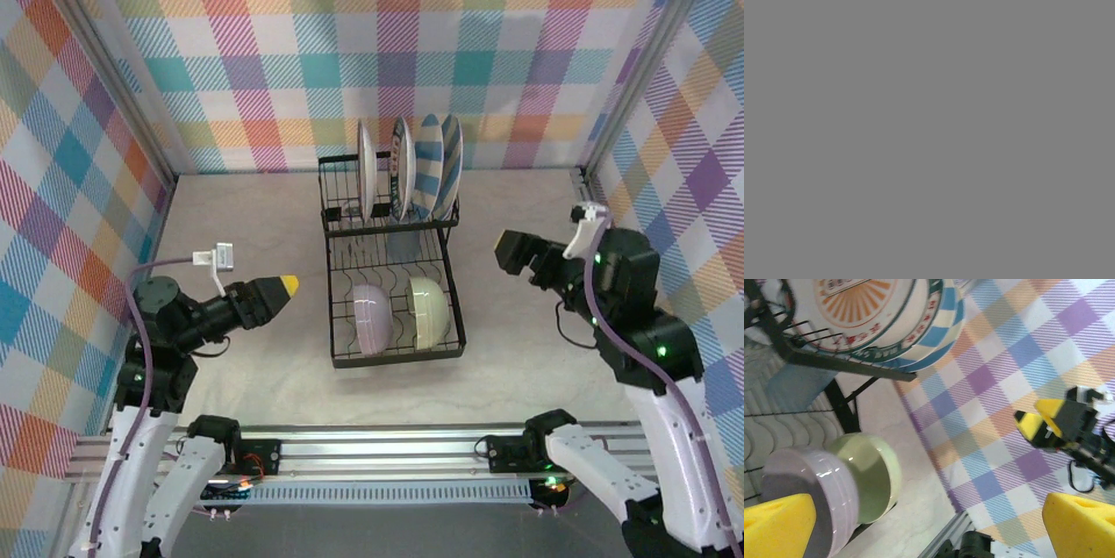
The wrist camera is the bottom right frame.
Depth estimate for the blue-and-white striped plate at [944, 317], please. Roughly is fine. Reply in plain English.
It's about 14 inches away.
Quick one: lateral offset from the jaws to the blue-and-white striped plate at [944, 317]? Roughly is fine. Reply in plain English.
It's 1 inch right.
